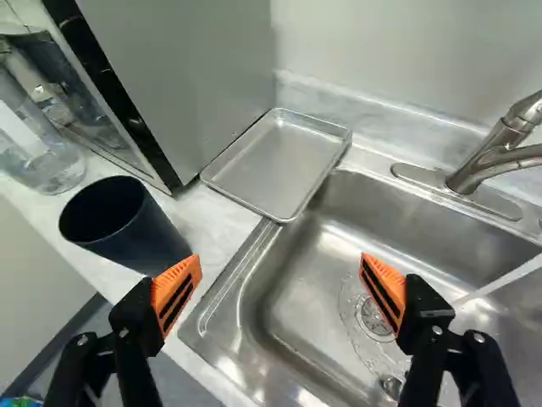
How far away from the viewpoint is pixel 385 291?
0.449ft

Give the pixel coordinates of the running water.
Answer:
(500, 283)

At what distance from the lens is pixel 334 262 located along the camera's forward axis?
1.854 feet

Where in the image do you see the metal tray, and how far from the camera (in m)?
(276, 166), 0.487 m

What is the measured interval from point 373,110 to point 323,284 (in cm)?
45.2

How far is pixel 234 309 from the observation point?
1.066ft

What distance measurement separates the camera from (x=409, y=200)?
45.4 cm

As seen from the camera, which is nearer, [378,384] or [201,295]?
[201,295]

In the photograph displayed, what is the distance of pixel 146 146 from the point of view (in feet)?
1.01

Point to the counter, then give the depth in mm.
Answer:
(212,216), 412 mm

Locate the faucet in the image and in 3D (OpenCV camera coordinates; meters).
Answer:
(500, 157), at (0.354, -0.089, 0.315)

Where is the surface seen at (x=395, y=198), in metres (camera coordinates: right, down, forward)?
(0.269, -0.032, 0.470)

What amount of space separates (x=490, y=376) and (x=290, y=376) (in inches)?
10.22

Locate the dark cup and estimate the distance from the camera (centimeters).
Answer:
(145, 242), 23.7 centimeters

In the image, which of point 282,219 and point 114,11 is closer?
point 114,11

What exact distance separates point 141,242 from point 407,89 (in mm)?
573

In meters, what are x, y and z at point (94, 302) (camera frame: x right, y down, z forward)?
(-1.025, 0.497, 1.100)

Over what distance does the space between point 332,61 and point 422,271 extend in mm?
570

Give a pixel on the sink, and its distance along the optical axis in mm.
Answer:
(295, 317), 493 mm

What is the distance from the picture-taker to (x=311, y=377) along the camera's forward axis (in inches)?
15.15

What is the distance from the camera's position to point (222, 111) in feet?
1.36

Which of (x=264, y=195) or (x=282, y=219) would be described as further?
(x=264, y=195)

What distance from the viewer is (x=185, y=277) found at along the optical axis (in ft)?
0.50
